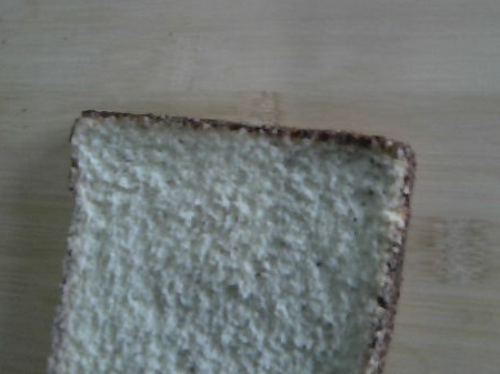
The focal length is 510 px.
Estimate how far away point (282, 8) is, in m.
0.174
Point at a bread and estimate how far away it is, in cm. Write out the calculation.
Location: (231, 280)
Endpoints: (64, 262), (398, 292)
Size in pixels = sqrt((398 - 64)^2 + (292 - 262)^2) = 335 px
Actual size: about 9.1 cm
Depth = focal length * actual size / size in pixels = 510 * 9.1 / 335 = 13.9 cm
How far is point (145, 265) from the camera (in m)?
0.139
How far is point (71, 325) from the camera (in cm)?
14.1
